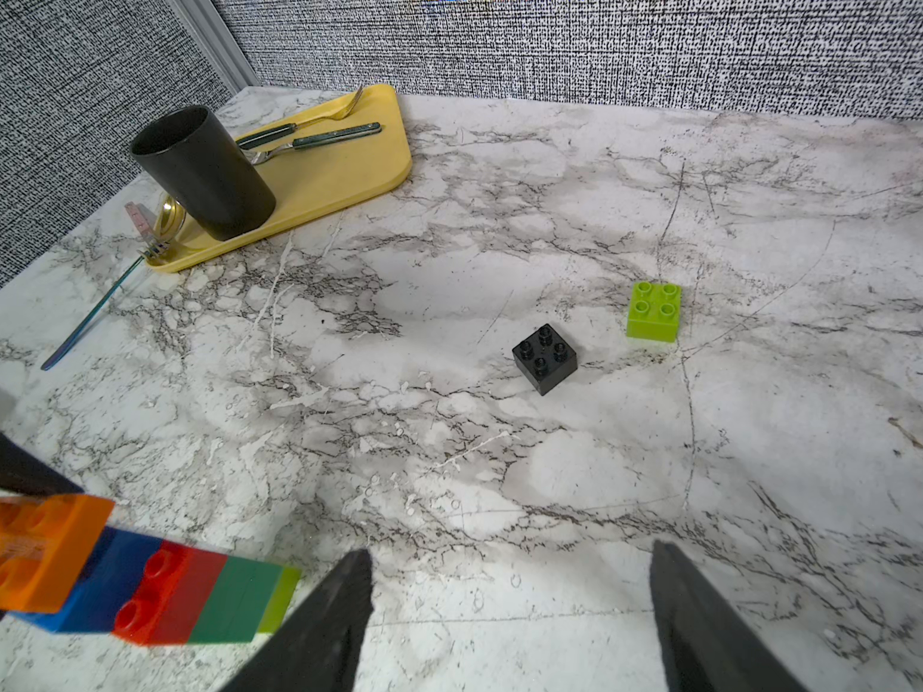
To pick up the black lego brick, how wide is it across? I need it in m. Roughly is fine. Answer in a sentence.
A gripper closing on the black lego brick needs an opening of about 0.03 m.
